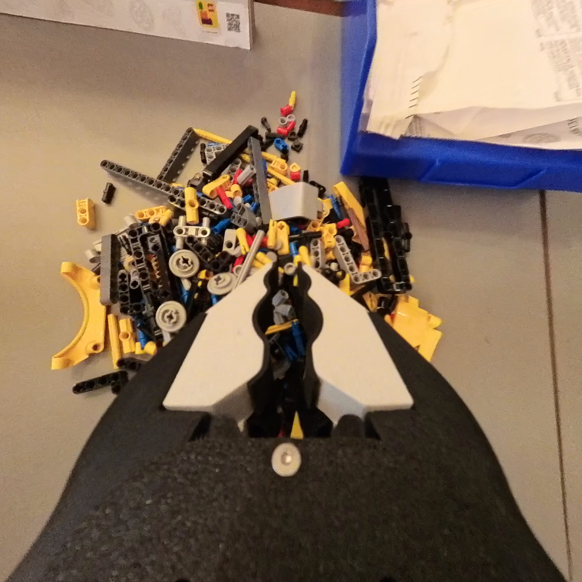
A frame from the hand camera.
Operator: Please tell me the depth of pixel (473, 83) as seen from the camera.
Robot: 6.3 inches
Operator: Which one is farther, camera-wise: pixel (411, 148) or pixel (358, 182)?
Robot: Pixel (358, 182)
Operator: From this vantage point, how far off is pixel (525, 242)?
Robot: 8.4 inches
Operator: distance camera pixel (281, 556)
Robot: 1.5 inches
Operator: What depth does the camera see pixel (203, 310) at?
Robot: 6.2 inches
